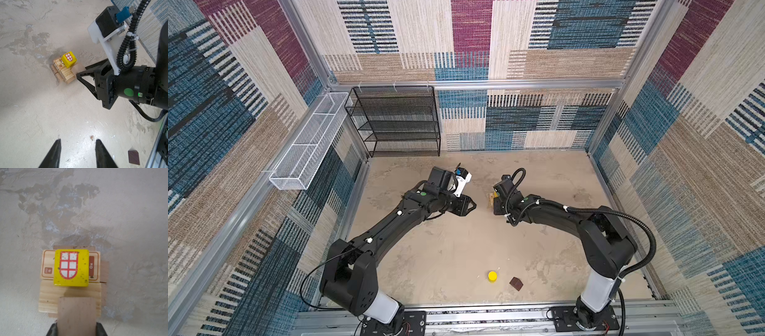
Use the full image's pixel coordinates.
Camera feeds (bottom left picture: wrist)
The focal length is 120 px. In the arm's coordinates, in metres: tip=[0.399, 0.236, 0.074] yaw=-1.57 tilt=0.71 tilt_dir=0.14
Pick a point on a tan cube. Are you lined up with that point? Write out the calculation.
Tan cube: pixel (76, 312)
Where the gripper would land, going straight down: (74, 332)
Offset right in the image ≈ 0.002 m
Offset up in the image ≈ 0.015 m
Image right, in the arm's axes = (cos(yaw), sin(yaw)) = (cos(-1.57), sin(-1.57)) = (0.001, -1.000)
Image up, in the arm's axes = (-sin(yaw), cos(yaw)) = (1.000, 0.001)
Move = offset right × image right + offset up × image up = 0.002 × (0.001, -1.000) + 0.015 × (1.000, 0.001) = (0.015, -0.002) m
Target = tip + move = (0.399, 0.236) + (0.015, -0.002) = (0.414, 0.234) m
Length of the move = √(0.015² + (-0.002)²) = 0.015 m
Lined up (within 0.02 m)? 0.015 < 0.02, so yes
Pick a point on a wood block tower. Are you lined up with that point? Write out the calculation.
Wood block tower: pixel (50, 296)
Where the gripper would land, going straight down: (74, 332)
Offset right in the image ≈ -0.025 m
Offset up in the image ≈ 0.026 m
Image right, in the arm's axes = (cos(yaw), sin(yaw)) = (cos(-1.57), sin(-1.57)) = (0.001, -1.000)
Image up, in the arm's axes = (-sin(yaw), cos(yaw)) = (1.000, 0.001)
Move = offset right × image right + offset up × image up = -0.025 × (0.001, -1.000) + 0.026 × (1.000, 0.001) = (0.026, 0.025) m
Target = tip + move = (0.399, 0.236) + (0.026, 0.025) = (0.425, 0.261) m
Length of the move = √(0.026² + 0.025²) = 0.036 m
Lined up (within 0.02 m)? 0.036 ≥ 0.02, so no
